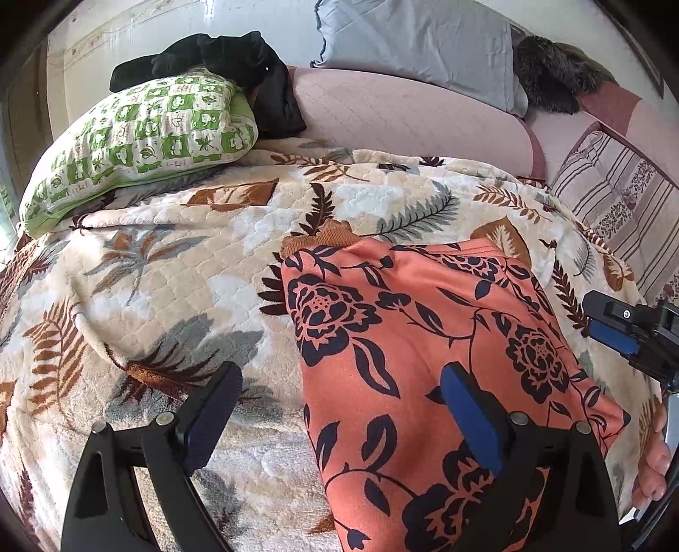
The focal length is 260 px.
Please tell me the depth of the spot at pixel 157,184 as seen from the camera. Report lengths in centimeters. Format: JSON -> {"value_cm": 33.4}
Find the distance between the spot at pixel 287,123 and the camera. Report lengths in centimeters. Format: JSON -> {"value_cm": 40.0}
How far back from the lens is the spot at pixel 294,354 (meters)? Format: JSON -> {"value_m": 0.192}
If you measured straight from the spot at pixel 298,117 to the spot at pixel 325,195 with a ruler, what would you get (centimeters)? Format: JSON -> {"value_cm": 20.9}
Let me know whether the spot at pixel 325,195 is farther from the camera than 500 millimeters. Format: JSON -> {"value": false}
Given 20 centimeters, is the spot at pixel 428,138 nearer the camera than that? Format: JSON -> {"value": false}
